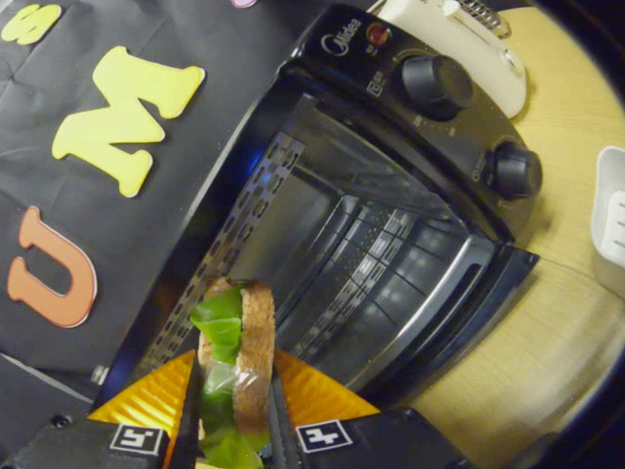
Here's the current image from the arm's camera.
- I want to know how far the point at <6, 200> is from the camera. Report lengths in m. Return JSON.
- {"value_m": 0.395}
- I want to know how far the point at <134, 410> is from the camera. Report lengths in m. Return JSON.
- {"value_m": 0.066}
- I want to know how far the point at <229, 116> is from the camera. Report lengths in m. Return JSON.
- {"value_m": 0.503}
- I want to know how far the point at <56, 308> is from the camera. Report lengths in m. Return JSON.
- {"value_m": 0.457}
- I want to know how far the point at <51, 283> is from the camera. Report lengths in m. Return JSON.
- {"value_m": 0.454}
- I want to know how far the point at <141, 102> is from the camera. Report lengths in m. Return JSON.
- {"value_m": 0.456}
